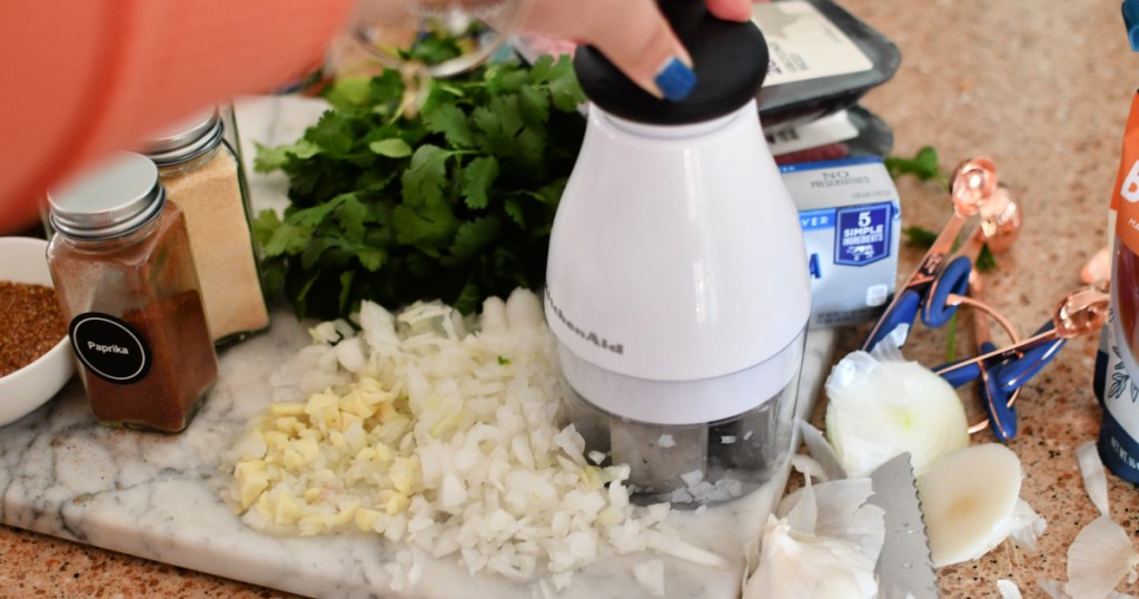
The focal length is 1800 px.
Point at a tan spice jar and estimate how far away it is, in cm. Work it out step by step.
Location: (214, 222)
Endpoints: (186, 121), (245, 335)
Span in the image = sqrt((245 - 186)^2 + (335 - 121)^2) = 222 px
Physical span: about 9.3 cm
Depth = focal length * physical span / span in the image = 1800 * 9.3 / 222 = 75.4 cm
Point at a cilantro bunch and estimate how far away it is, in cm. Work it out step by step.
Location: (423, 189)
Endpoints: (264, 263), (582, 119)
Span in the image = sqrt((582 - 264)^2 + (263 - 119)^2) = 349 px
Physical span: about 15.1 cm
Depth = focal length * physical span / span in the image = 1800 * 15.1 / 349 = 77.9 cm
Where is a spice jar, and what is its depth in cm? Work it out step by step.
Location: (130, 296)
Endpoints: (102, 167), (161, 429)
Span in the image = sqrt((161 - 102)^2 + (429 - 167)^2) = 269 px
Physical span: about 10.5 cm
Depth = focal length * physical span / span in the image = 1800 * 10.5 / 269 = 70.3 cm
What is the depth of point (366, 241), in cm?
77.5
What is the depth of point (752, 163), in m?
0.630
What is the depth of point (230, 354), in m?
0.787
